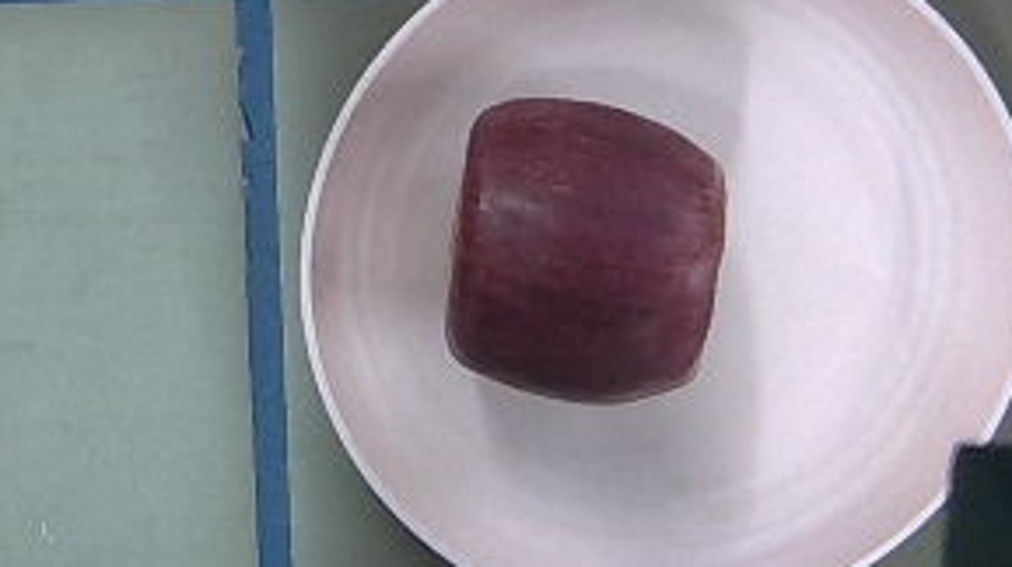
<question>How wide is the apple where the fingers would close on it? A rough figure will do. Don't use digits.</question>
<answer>Six centimetres</answer>
